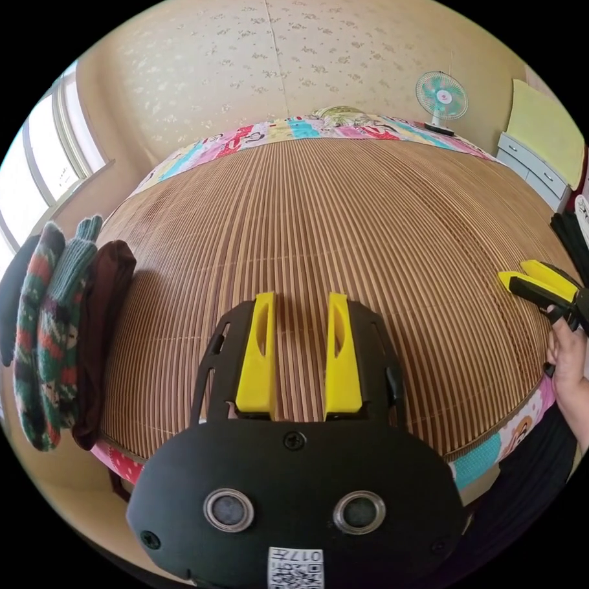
**Question:** quick q: pixel (441, 268) under 10 in from the cam? Write 1 for yes and 0 for no.
**Answer:** 1

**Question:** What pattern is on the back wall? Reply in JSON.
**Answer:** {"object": "back wall", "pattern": "floral"}

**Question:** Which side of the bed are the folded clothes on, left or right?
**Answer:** The folded clothes are on the left side of the bed.

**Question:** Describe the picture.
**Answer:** A gripper with yellow-tipped jaws is held over a bed covered by a brown slatted mat, with folded clothes on the left, a fan at the back and a hand holding another gripper on the right.

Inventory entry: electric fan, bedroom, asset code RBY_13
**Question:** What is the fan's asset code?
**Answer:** The fan's asset code is RBY_13.

